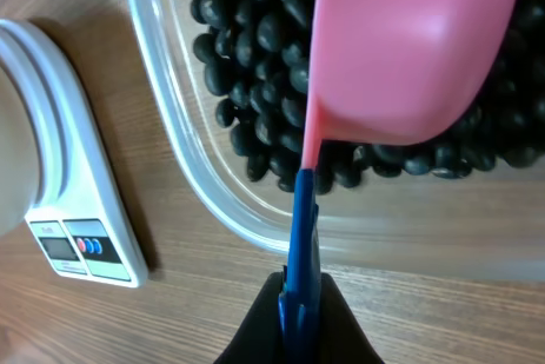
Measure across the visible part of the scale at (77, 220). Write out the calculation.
True span: about 21.2 cm
Edges: (6, 20), (100, 282)
Apparent span = sqrt((100 - 6)^2 + (282 - 20)^2) = 278 px
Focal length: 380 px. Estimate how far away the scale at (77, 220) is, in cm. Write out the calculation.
Depth = focal length * true span / apparent span = 380 * 21.2 / 278 = 29.0 cm
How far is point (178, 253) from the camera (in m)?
0.270
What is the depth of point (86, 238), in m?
0.299
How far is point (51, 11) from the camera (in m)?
0.275
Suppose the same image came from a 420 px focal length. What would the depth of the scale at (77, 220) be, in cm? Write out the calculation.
Depth = focal length * true span / apparent span = 420 * 21.2 / 278 = 32.0 cm
